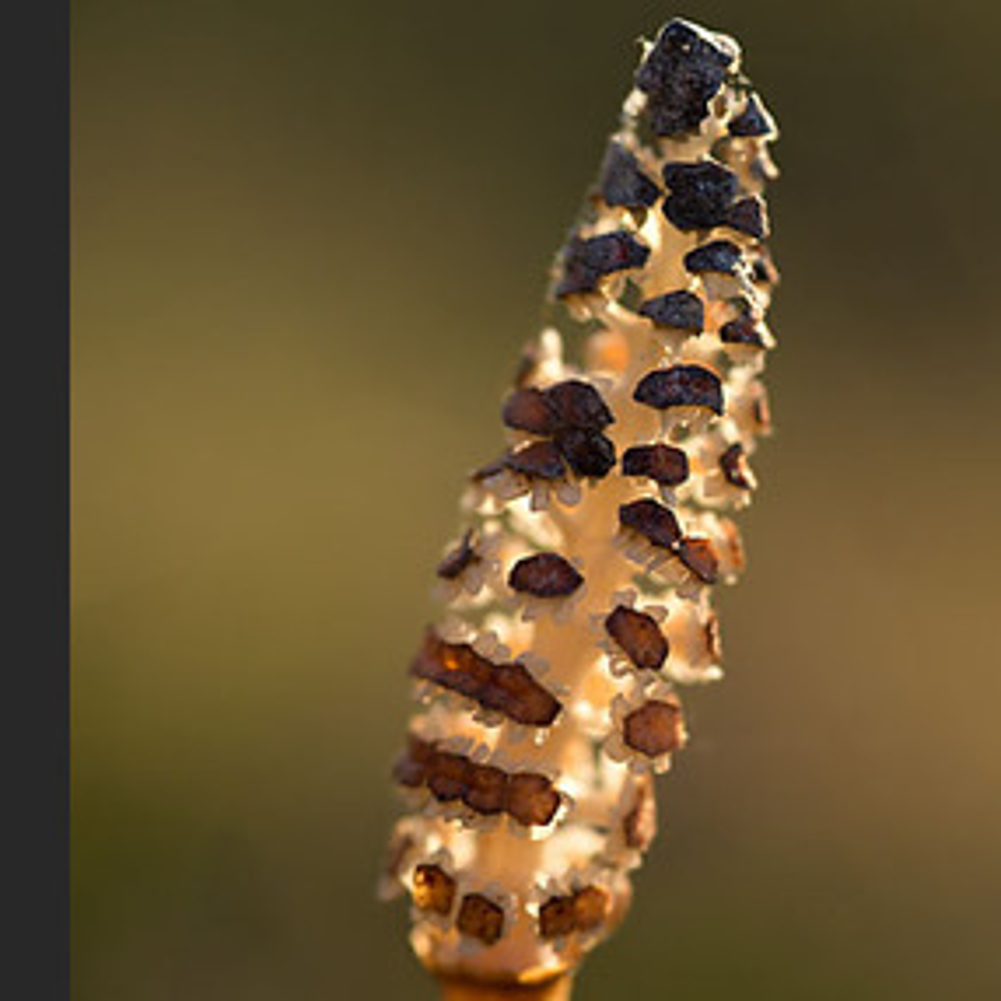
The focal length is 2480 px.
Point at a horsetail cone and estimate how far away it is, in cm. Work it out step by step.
Pixel: (596, 540)
Opposite edges: (477, 981), (722, 36)
Span in the image = sqrt((722 - 477)^2 + (981 - 36)^2) = 976 px
Actual span ≈ 2.9 cm
Depth = focal length * actual span / span in the image = 2480 * 2.9 / 976 = 7.4 cm
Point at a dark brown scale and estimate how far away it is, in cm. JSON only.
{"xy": [684, 78], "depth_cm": 7.3}
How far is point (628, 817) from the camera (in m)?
0.076
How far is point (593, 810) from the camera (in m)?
0.077
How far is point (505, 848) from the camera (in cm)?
7.5
